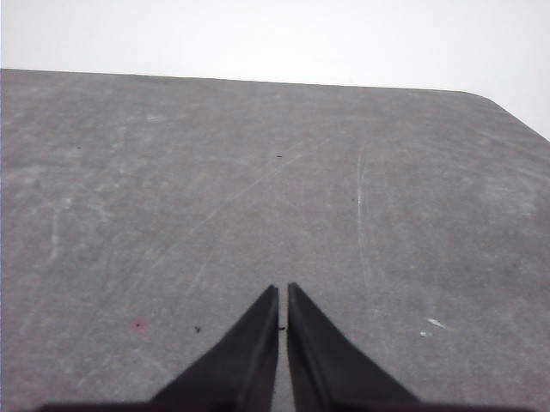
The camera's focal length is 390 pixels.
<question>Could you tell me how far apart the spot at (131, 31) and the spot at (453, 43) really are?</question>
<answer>About 53.6cm</answer>
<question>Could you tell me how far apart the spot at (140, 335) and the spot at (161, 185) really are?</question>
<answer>About 17.7cm</answer>
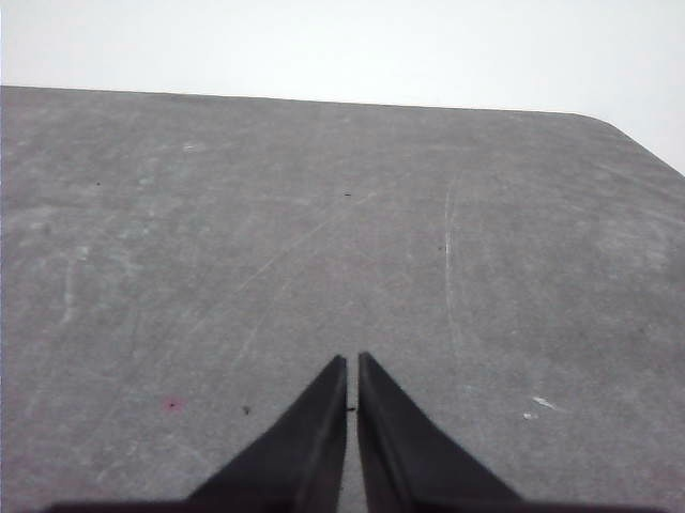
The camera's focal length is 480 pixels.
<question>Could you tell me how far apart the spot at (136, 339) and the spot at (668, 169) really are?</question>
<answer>About 57.8cm</answer>
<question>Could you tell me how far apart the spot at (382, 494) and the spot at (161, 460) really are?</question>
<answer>About 17.2cm</answer>
